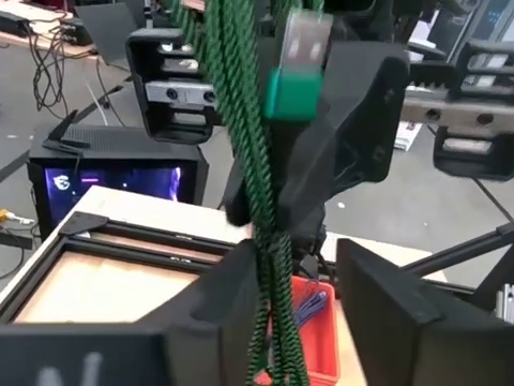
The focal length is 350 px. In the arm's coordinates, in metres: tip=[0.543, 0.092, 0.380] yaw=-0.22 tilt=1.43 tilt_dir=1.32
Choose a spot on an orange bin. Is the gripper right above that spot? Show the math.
Orange bin: at (318, 331)
Where the gripper would land: (299, 256)
Error right in the picture ~ 0.133 m
Error up in the picture ~ 0.262 m (measured parallel to the ground, though from here the point appears below the landing spot)
Picture right, in the arm's axes = (cos(yaw), sin(yaw)) = (cos(-0.22), sin(-0.22)) = (0.976, -0.218)
Picture up, in the arm's axes = (-sin(yaw), cos(yaw)) = (0.218, 0.976)
Move = error right * picture right + error up * picture up = 0.133 * (0.976, -0.218) + 0.262 * (0.218, 0.976) = (0.187, 0.227) m
Goal = tip + move = (0.543, 0.092) + (0.187, 0.227) = (0.730, 0.319) m
Length of the move = sqrt(0.187**2 + 0.227**2) = 0.294 m
Lined up (within 0.02 m)? 0.294 >= 0.02, so no
